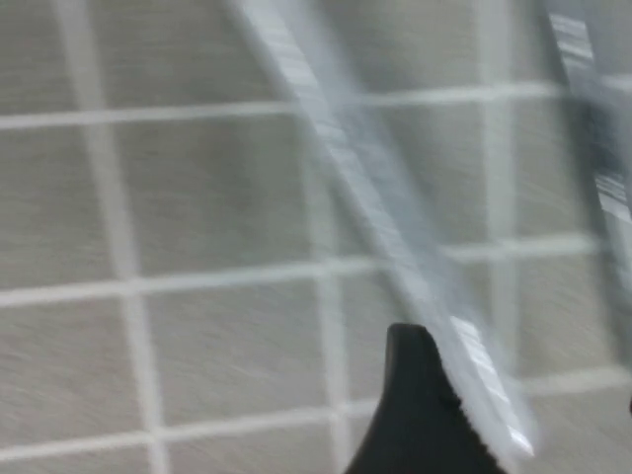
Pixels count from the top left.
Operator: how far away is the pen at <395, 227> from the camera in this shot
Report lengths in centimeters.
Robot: 15.2 cm.
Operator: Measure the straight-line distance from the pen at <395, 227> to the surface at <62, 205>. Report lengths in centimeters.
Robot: 8.0 cm.
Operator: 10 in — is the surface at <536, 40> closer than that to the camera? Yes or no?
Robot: Yes.
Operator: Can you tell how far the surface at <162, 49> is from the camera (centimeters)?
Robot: 13.6 cm.
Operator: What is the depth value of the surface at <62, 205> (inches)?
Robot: 5.4 in.
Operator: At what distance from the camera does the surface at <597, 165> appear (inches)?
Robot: 6.2 in.
